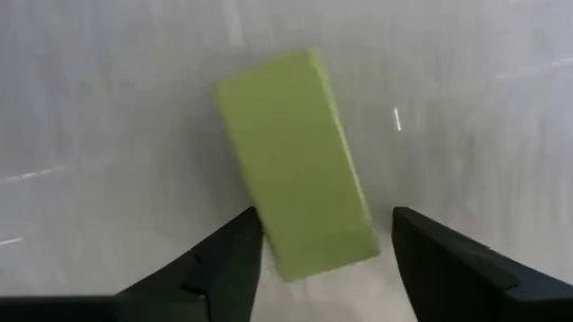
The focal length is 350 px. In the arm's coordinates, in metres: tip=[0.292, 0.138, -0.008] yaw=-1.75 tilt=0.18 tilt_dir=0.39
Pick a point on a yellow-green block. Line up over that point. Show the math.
Yellow-green block: at (295, 164)
Spot straight below the gripper: (336, 225)
Gap right in the image ≈ -0.011 m
Gap up in the image ≈ 0.022 m
Image right, in the arm's axes = (cos(yaw), sin(yaw)) = (cos(-1.75), sin(-1.75)) = (-0.178, -0.984)
Image up, in the arm's axes = (-sin(yaw), cos(yaw)) = (0.984, -0.178)
Move = gap right × image right + gap up × image up = -0.011 × (-0.178, -0.984) + 0.022 × (0.984, -0.178) = (0.024, 0.007) m
Target = tip + move = (0.292, 0.138) + (0.024, 0.007) = (0.316, 0.145) m
Distance to move = √(0.024² + 0.007²) = 0.025 m
Lined up to begin with (within 0.02 m)? 0.025 ≥ 0.02, so no
